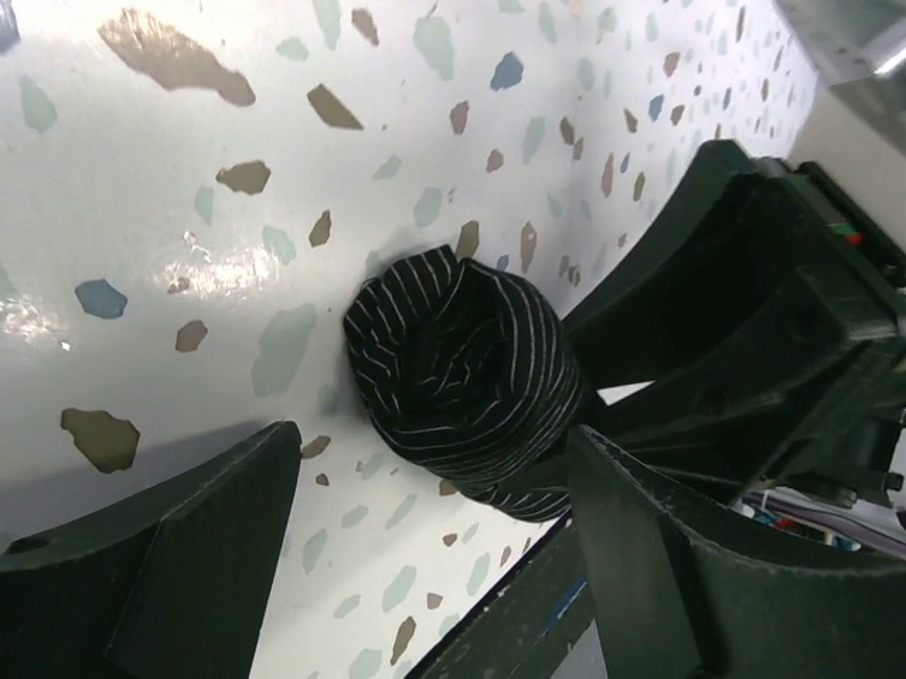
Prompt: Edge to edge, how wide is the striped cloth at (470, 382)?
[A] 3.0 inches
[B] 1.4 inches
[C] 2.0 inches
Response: A

